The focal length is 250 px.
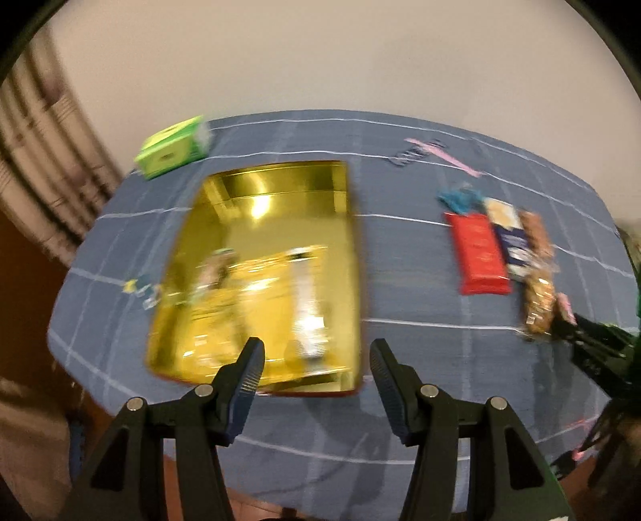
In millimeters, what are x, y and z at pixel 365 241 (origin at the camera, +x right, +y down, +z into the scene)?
(53, -37, 258)

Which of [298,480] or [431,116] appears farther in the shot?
[431,116]

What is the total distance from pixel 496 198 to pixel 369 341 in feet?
0.942

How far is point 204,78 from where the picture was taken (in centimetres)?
37.3

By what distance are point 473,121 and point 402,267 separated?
1.350ft

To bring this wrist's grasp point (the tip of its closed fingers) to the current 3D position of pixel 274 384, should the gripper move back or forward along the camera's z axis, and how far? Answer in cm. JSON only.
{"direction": "forward", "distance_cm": 2.0}

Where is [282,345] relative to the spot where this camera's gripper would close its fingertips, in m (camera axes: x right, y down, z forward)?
(-0.021, 0.010, 0.025)

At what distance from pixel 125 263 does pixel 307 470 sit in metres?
0.341

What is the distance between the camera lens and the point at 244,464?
0.521 feet

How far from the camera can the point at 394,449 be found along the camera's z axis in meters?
0.158

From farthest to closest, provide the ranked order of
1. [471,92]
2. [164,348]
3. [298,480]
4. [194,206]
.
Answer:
1. [471,92]
2. [194,206]
3. [164,348]
4. [298,480]

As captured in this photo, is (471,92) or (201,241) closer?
(201,241)

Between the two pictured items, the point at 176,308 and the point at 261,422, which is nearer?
the point at 261,422

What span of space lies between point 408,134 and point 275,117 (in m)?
0.266

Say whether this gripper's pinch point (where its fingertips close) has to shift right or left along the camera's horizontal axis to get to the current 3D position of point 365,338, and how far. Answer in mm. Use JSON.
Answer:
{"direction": "right", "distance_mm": 43}

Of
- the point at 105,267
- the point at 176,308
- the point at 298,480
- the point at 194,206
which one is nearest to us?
the point at 298,480

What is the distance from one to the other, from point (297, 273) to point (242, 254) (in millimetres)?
109

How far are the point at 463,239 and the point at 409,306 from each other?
10.4 centimetres

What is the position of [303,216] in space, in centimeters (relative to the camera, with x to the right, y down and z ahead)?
(-1.4, -6.9, 28.0)

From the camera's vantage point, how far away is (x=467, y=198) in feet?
0.845

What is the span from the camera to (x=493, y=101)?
11.89 inches

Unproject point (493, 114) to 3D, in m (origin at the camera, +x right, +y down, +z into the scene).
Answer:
(0.369, -0.335, 0.325)

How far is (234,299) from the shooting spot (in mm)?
226

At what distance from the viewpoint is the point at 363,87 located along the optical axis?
1.216 feet

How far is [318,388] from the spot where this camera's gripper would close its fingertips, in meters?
0.046

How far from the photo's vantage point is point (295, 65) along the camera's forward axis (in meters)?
0.349

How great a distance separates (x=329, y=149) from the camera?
0.346 m
